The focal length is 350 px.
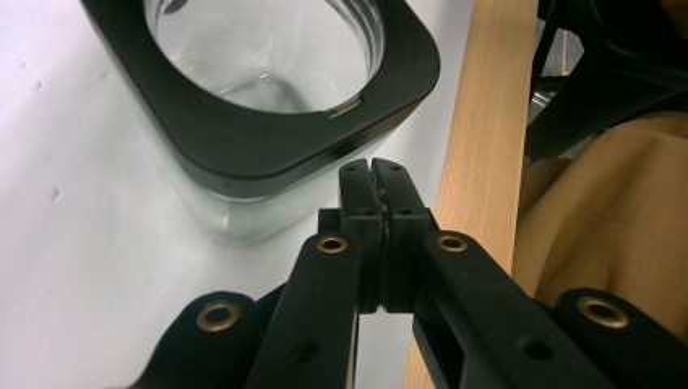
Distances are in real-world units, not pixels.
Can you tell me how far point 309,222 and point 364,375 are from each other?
67 mm

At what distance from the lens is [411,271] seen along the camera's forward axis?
0.275 feet

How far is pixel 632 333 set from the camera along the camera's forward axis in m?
0.054

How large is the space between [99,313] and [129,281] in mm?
13

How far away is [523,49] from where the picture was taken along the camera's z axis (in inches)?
10.04

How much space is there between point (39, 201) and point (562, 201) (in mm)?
255

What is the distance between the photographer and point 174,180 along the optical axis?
0.140 metres

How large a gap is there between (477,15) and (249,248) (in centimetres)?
22.6

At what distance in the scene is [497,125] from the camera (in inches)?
8.66

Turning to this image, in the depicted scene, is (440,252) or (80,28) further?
(80,28)

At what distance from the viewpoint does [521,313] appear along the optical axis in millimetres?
56

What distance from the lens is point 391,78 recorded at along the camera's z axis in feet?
0.294

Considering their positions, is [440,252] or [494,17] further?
[494,17]

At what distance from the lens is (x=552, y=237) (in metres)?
0.201

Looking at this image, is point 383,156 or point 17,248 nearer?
point 17,248

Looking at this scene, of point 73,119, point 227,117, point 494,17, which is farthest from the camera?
point 494,17

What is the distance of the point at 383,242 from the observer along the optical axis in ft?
0.279

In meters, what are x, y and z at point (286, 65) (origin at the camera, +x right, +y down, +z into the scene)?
(-0.029, -0.066, 0.179)

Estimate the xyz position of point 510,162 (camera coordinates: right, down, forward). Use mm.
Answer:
(101, -20, 214)

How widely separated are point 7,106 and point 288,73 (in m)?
0.113

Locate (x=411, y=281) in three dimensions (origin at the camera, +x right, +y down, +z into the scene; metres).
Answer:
(0.016, 0.021, 0.084)

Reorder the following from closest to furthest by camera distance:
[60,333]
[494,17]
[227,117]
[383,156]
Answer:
[227,117]
[60,333]
[383,156]
[494,17]

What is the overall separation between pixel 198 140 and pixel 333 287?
0.123 ft
